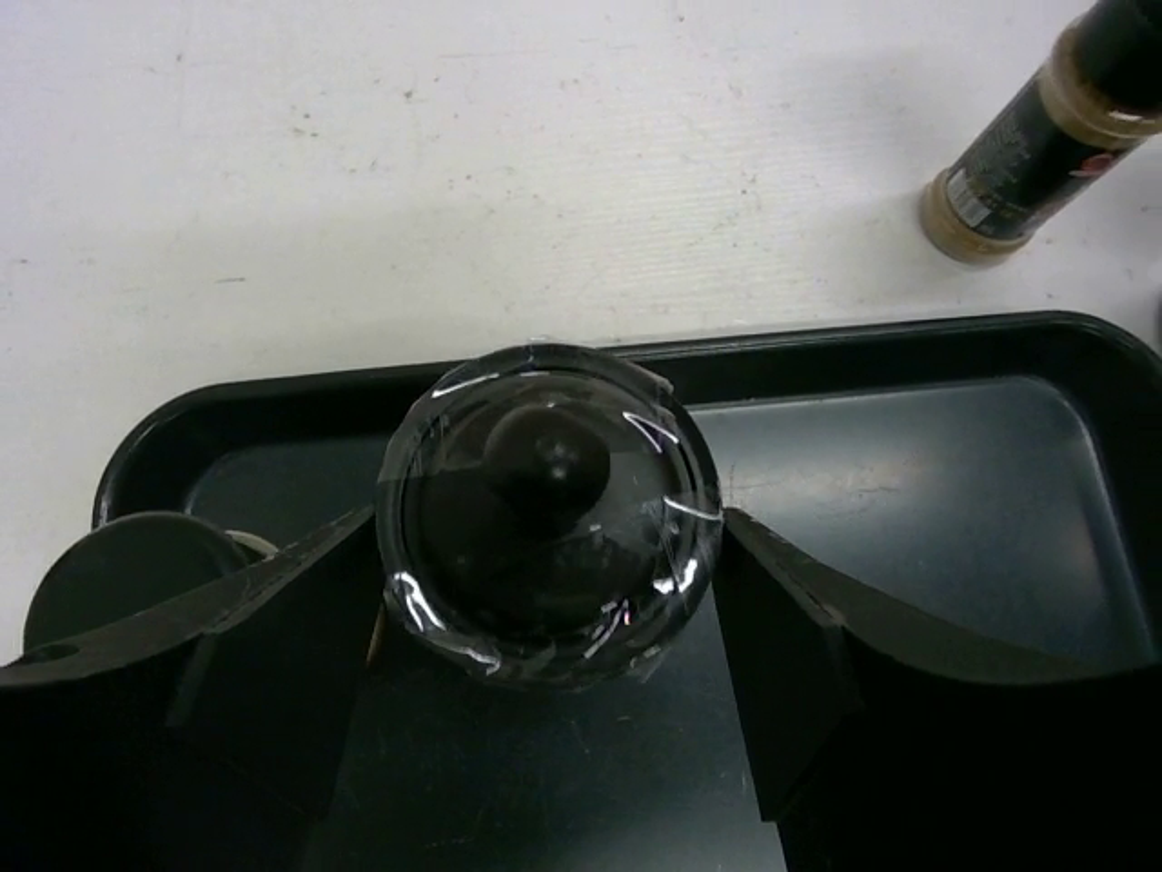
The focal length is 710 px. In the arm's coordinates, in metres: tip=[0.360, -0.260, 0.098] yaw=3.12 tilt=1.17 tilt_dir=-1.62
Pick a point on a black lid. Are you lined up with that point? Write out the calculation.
Black lid: at (551, 509)
Going straight down, the gripper lands at: (545, 524)
Gap right in the picture ≈ -0.001 m
Gap up in the picture ≈ -0.008 m (measured parallel to the ground, though from here the point appears above the landing spot)
Picture right, in the arm's axes = (cos(yaw), sin(yaw)) = (cos(3.12), sin(3.12)) = (-1.000, 0.022)
Picture up, in the arm's axes = (-sin(yaw), cos(yaw)) = (-0.022, -1.000)
Move = gap right × picture right + gap up × picture up = -0.001 × (-1.000, 0.022) + (-0.008) × (-0.022, -1.000) = (0.001, 0.008) m
Target = tip + move = (0.360, -0.260) + (0.001, 0.008) = (0.361, -0.252) m
Length of the move = √(0.001² + 0.008²) = 0.008 m
Lined up (within 0.02 m)? 0.008 < 0.02, so yes
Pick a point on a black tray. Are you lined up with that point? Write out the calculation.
Black tray: at (966, 464)
Going straight down, the gripper lands at: (545, 524)
Gap right in the picture ≈ 0.146 m
Gap up in the picture ≈ 0.036 m
Picture right, in the arm's axes = (cos(yaw), sin(yaw)) = (cos(3.12), sin(3.12)) = (-1.000, 0.022)
Picture up, in the arm's axes = (-sin(yaw), cos(yaw)) = (-0.022, -1.000)
Move = gap right × picture right + gap up × picture up = 0.146 × (-1.000, 0.022) + 0.036 × (-0.022, -1.000) = (-0.147, -0.033) m
Target = tip + move = (0.360, -0.260) + (-0.147, -0.033) = (0.213, -0.293) m
Length of the move = √((-0.147)² + (-0.033)²) = 0.151 m
Lined up (within 0.02 m)? 0.151 ≥ 0.02, so no
